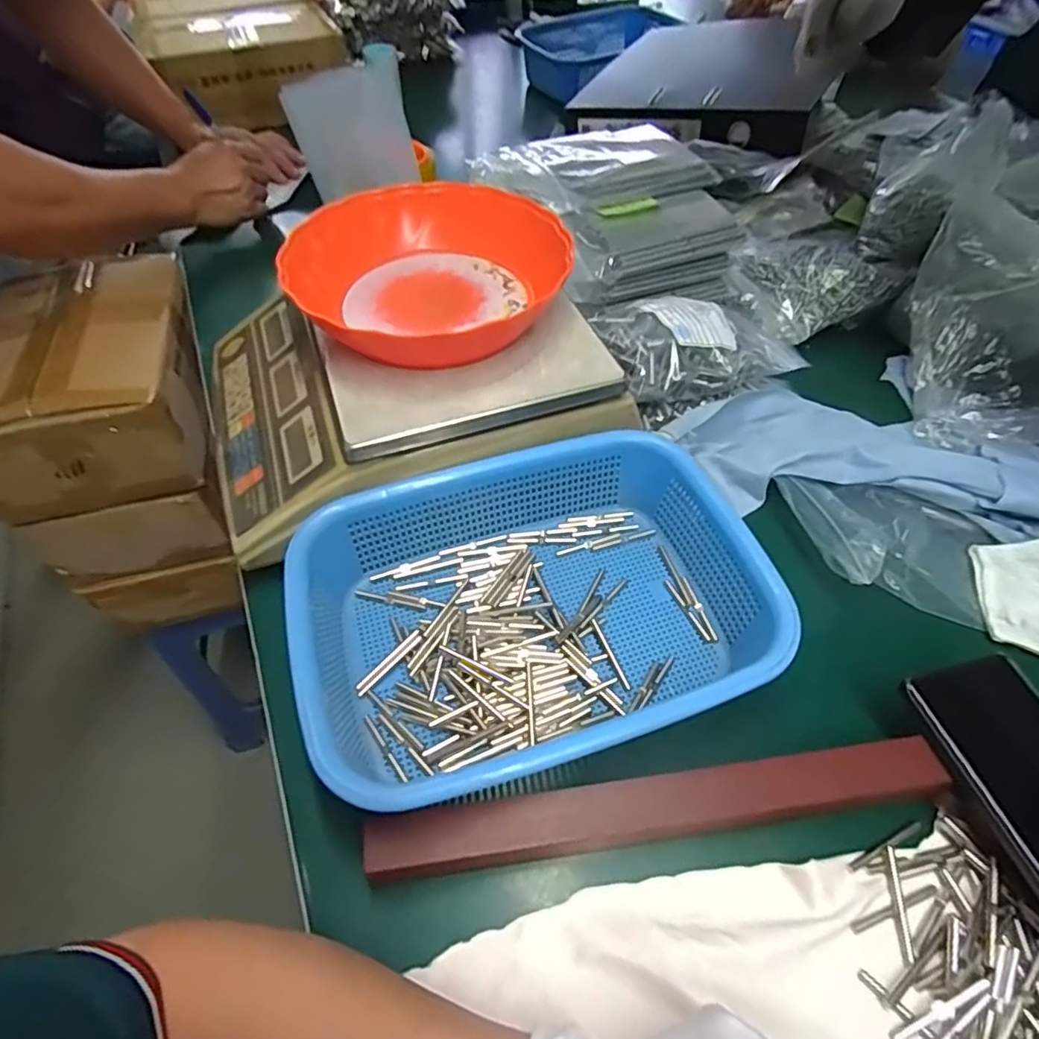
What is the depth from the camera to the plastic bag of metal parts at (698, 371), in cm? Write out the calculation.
Edge pixels: (643, 420), (799, 355)
Actual span across the view ≈ 15.3 cm
Span in the image = sqrt((799 - 643)^2 + (420 - 355)^2) = 169 px
Focal length ≈ 590 px
Distance = focal length * actual span / span in the image = 590 * 15.3 / 169 = 53.4 cm
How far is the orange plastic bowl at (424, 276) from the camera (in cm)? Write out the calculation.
Edge pixels: (276, 270), (572, 270)
Actual span across the view ≈ 23.0 cm
Span in the image = 572 - 276 = 296 px
Distance = focal length * actual span / span in the image = 590 * 23.0 / 296 = 45.8 cm
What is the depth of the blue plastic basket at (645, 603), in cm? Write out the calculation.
Edge pixels: (298, 726), (788, 586)
Actual span across the view ≈ 33.7 cm
Span in the image = sqrt((788 - 298)^2 + (726 - 586)^2) = 510 px
Distance = focal length * actual span / span in the image = 590 * 33.7 / 510 = 39.0 cm
